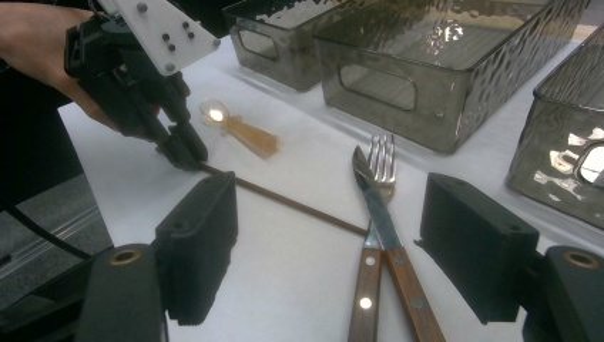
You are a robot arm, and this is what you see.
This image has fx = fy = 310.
> Depth to the fork seen at (381, 167), please.
26.0 cm
> Does the camera see the surface at (418, 27) from a shorter distance than the surface at (211, 205)? Yes or no?
no
> What's the range from the camera to the surface at (506, 270)?
7.0 cm
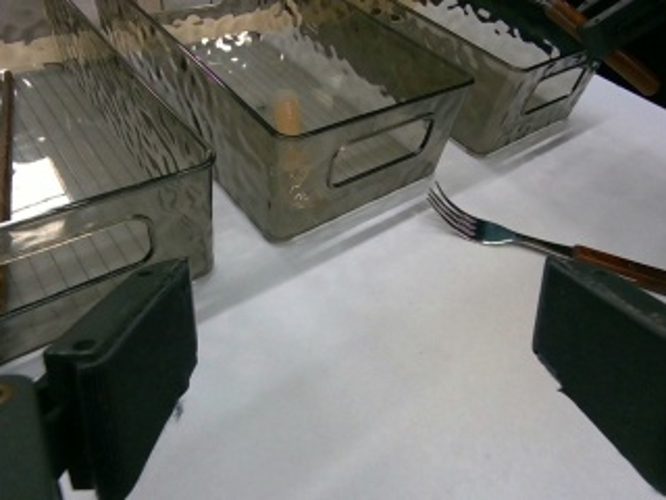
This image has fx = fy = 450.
> Depth to the fork seen at (515, 240), please.
29.9 cm
> Does the camera see the surface at (479, 305) from a shorter distance than the surface at (419, 136)? Yes or no?
yes
> What's the range from the camera to the surface at (250, 453)?
18.9 cm
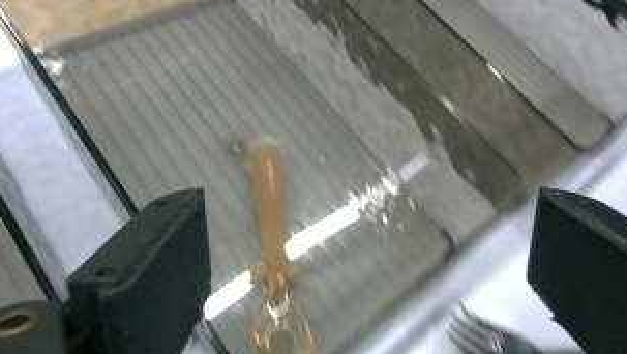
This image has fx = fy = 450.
> Depth to the surface at (121, 292), please.
6.4 cm
> Does the camera see the surface at (158, 218) from a shorter distance than the surface at (216, 54)? Yes or no?
yes
> What's the range from the camera to the surface at (139, 46)?
30.5 cm
